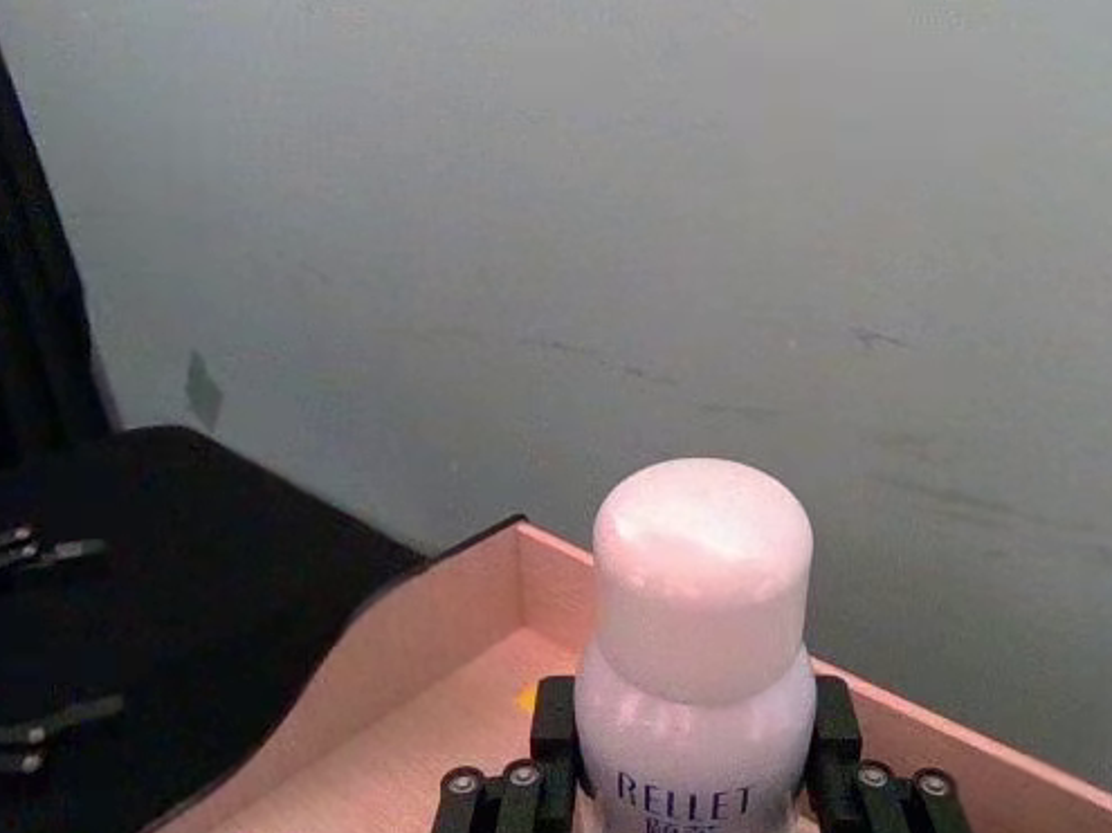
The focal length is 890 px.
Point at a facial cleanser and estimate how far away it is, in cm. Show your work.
Position in the image: (697, 728)
Edge pixels: (575, 681), (814, 677)
Apparent size = sqrt((814 - 575)^2 + (681 - 677)^2) = 239 px
Physical size: about 3.9 cm
Distance = focal length * physical size / apparent size = 890 * 3.9 / 239 = 14.5 cm
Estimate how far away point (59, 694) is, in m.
0.487
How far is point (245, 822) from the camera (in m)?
0.306
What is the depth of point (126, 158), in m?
0.702
